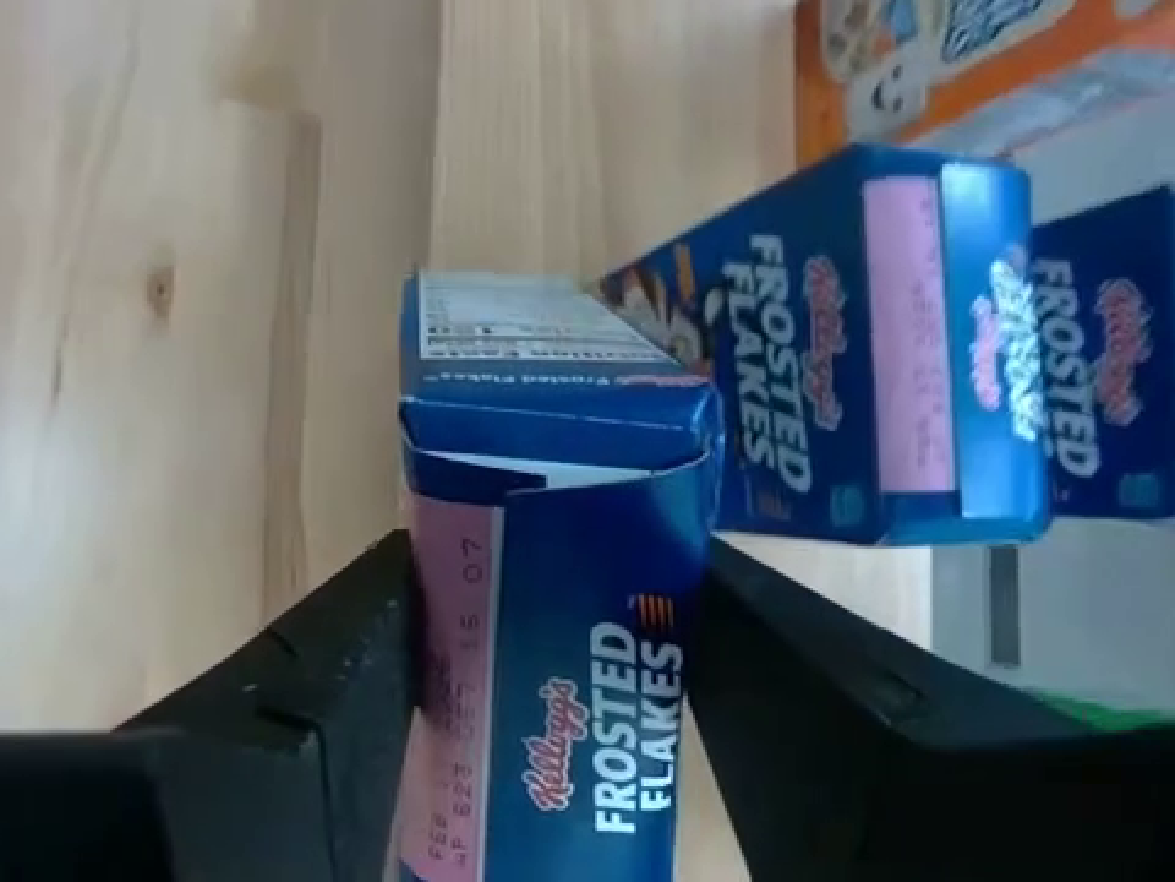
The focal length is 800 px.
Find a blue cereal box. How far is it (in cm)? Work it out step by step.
Location: (561, 429)
Opposite edges: (419, 578), (698, 578)
Apparent size = 698 − 419 = 279 px
Real size ≈ 3.2 cm
Depth = focal length × real size / apparent size = 800 × 3.2 / 279 = 9.2 cm
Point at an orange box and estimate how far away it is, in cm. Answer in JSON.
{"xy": [943, 74], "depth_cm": 22.8}
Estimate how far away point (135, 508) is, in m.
0.248
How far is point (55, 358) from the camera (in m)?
0.244
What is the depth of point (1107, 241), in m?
0.181
